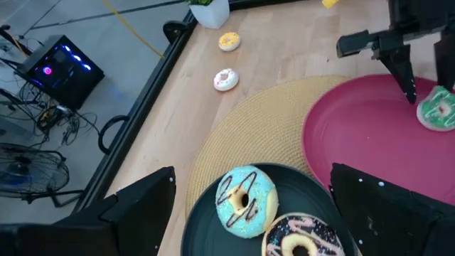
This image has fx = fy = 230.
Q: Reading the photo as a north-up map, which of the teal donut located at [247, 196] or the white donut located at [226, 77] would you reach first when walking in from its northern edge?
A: the white donut
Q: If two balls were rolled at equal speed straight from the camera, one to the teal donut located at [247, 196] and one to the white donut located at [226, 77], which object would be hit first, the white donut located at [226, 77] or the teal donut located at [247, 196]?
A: the teal donut
